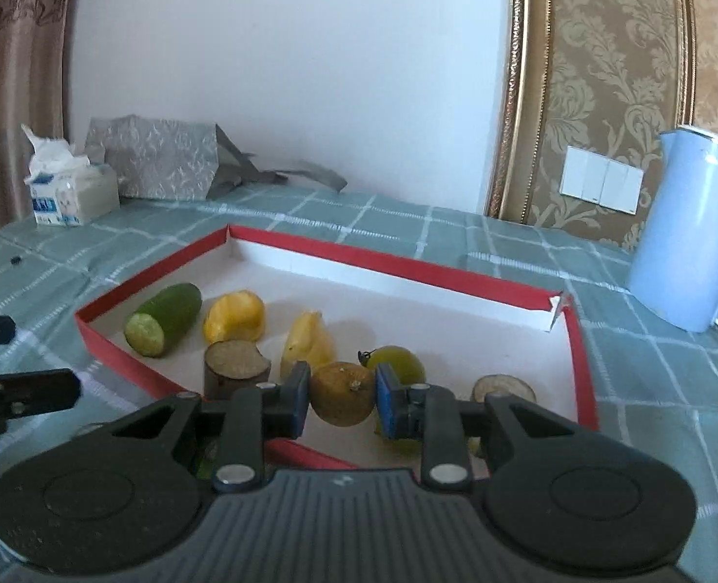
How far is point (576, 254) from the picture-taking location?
0.45 m

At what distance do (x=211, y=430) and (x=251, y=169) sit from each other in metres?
0.59

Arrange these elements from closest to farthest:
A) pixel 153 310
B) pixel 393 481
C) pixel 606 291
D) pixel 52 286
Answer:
1. pixel 393 481
2. pixel 153 310
3. pixel 52 286
4. pixel 606 291

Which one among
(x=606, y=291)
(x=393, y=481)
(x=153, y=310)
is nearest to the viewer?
(x=393, y=481)

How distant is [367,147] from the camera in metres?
0.71

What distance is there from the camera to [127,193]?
483 millimetres

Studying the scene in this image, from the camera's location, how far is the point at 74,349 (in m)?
0.21

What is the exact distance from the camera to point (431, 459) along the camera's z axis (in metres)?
0.06

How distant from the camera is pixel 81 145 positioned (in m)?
0.85

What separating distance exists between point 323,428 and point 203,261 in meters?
0.21

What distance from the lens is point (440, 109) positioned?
64.1cm

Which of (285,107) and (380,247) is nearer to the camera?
(380,247)

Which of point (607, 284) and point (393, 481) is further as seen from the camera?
point (607, 284)

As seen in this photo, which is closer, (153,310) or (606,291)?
(153,310)

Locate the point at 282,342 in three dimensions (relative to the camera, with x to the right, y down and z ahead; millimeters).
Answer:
(-52, 35, 245)

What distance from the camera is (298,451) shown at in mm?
141

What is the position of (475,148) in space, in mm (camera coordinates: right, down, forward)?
(235, -283, 660)

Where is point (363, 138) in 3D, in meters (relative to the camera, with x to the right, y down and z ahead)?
(0.012, -0.313, 0.701)

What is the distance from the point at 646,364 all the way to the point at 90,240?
2.047 ft

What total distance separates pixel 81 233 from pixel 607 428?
1.969ft

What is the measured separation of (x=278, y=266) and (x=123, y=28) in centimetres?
97.2

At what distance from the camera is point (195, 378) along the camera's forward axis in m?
0.20

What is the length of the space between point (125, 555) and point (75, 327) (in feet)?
0.91
